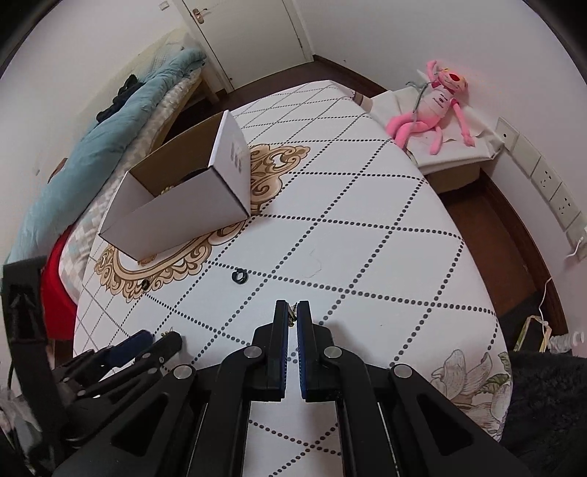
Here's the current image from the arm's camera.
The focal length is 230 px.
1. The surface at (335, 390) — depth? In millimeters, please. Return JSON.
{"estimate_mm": 63}
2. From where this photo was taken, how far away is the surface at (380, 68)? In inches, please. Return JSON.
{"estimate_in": 32.4}
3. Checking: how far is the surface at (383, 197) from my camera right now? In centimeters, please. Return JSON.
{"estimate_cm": 18.3}
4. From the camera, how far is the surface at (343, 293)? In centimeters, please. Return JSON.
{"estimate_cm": 15.6}
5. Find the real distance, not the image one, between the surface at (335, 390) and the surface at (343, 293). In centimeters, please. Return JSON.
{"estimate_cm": 9.7}
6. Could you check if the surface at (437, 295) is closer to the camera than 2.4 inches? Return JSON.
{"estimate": false}
